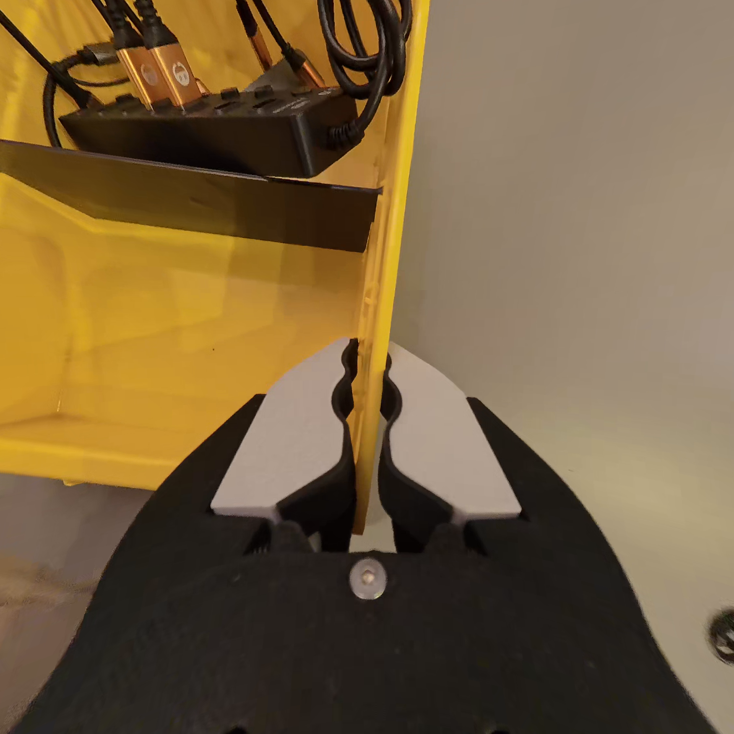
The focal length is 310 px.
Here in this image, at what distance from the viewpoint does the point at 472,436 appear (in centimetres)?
8.0

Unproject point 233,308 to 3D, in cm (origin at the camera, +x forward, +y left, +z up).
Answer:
(20.1, 8.7, 3.8)

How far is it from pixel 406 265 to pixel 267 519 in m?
0.189

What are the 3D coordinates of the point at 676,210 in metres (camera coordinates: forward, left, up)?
(0.220, -0.221, 0.112)

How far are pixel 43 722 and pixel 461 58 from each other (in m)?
0.344

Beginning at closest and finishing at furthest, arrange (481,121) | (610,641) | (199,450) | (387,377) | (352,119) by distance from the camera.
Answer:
(610,641) → (199,450) → (387,377) → (352,119) → (481,121)

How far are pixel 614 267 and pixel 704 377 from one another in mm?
97

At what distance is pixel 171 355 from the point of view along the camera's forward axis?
20.0 centimetres

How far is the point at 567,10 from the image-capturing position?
22.8cm

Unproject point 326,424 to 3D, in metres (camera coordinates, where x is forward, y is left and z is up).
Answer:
(0.083, 0.011, -0.015)

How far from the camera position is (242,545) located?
0.057m

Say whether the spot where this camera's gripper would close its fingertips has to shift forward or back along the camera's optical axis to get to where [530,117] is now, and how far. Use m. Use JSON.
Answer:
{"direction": "forward", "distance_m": 0.079}

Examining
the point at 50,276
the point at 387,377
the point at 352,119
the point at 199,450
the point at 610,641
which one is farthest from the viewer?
the point at 50,276

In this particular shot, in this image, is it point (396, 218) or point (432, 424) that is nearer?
point (432, 424)

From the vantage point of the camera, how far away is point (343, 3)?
126 millimetres

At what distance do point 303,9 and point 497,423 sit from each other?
25.3cm

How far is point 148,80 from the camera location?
5.59 inches

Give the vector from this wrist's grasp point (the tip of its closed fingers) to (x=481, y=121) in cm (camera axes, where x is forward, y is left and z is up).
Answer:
(7.8, -8.1, 16.6)

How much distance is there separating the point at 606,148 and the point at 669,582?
0.300m

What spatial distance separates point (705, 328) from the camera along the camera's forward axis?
21.5 centimetres

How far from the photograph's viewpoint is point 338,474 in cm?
7.2

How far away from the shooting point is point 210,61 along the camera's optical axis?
0.201m

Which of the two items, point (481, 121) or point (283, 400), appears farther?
point (481, 121)

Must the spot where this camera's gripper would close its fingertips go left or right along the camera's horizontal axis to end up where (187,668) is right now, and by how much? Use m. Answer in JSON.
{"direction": "left", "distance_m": 0.024}

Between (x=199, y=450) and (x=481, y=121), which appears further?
(x=481, y=121)

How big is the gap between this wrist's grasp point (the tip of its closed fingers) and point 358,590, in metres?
0.105

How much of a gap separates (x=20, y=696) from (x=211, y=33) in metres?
0.430
